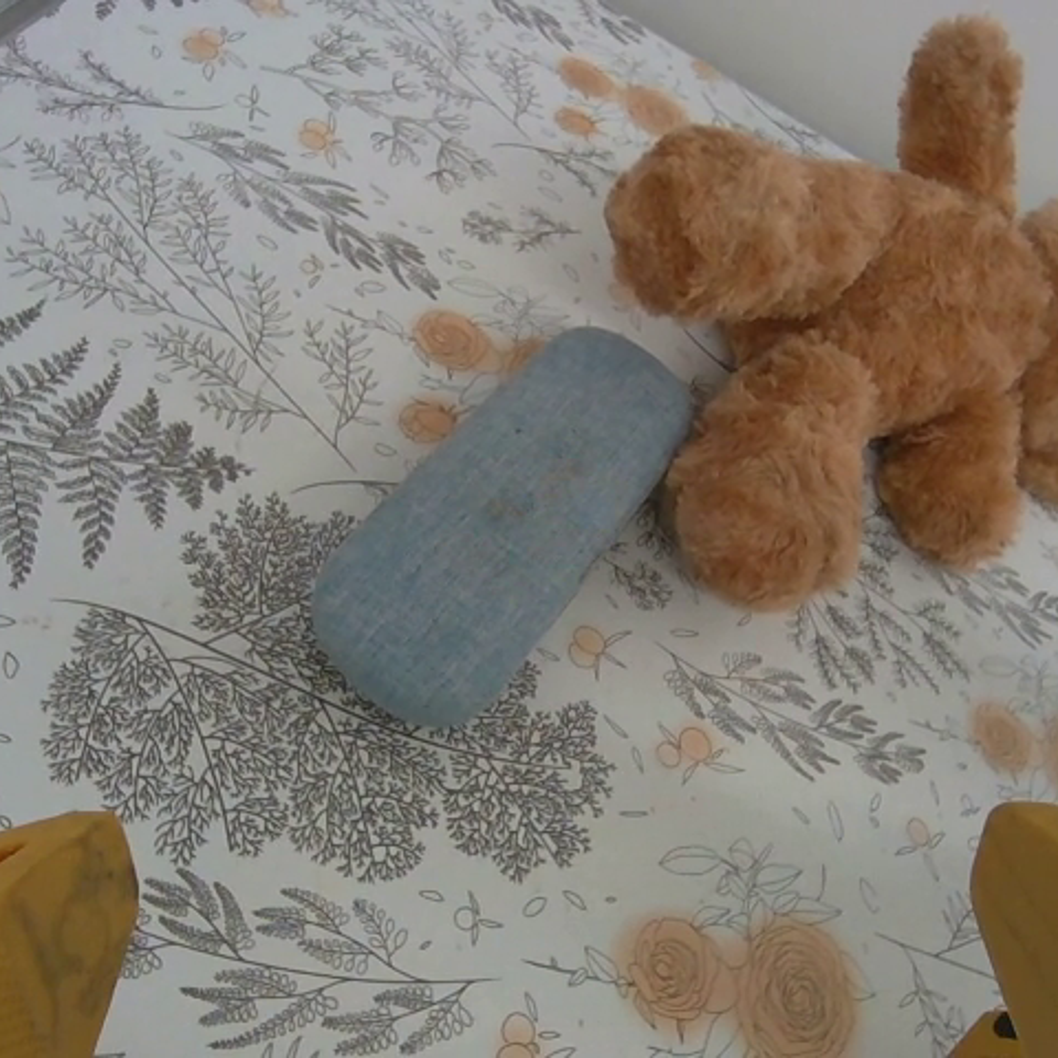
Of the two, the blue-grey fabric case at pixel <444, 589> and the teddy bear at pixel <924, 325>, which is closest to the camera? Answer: The blue-grey fabric case is closer to the camera.
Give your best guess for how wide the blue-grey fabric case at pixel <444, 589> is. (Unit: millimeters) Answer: That'd be about 58 millimeters.
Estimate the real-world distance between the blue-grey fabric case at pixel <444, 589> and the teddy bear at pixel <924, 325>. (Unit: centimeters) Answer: Approximately 21.7 centimeters.
